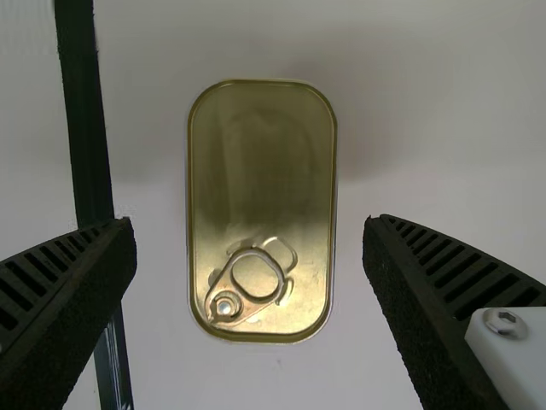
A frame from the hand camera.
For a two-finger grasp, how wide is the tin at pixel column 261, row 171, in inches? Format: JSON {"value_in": 2.2}
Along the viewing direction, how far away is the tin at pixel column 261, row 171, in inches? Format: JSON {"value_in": 4.8}
